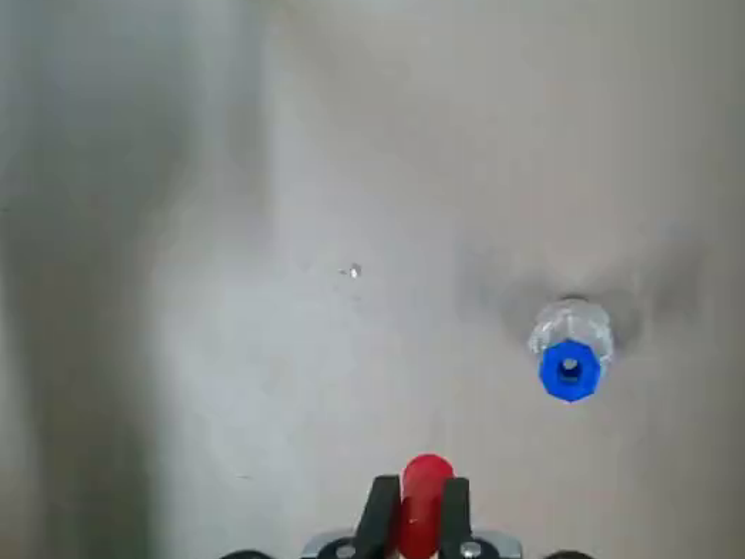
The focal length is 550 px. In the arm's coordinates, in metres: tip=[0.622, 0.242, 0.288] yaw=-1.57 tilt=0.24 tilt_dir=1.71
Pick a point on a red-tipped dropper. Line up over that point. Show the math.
Red-tipped dropper: at (424, 514)
Where the gripper would land: (423, 503)
Error right in the image ~ 0.004 m
Error up in the image ~ 0.004 m
Image right, in the arm's axes = (cos(yaw), sin(yaw)) = (cos(-1.57), sin(-1.57)) = (0.001, -1.000)
Image up, in the arm's axes = (-sin(yaw), cos(yaw)) = (1.000, 0.001)
Move = error right * image right + error up * image up = 0.004 * (0.001, -1.000) + 0.004 * (1.000, 0.001) = (0.004, -0.004) m
New position = tip + move = (0.622, 0.242) + (0.004, -0.004) = (0.626, 0.238) m
Length of the move = sqrt(0.004**2 + (-0.004)**2) = 0.006 m
Lined up to begin with (within 0.02 m)? 0.006 < 0.02, so yes
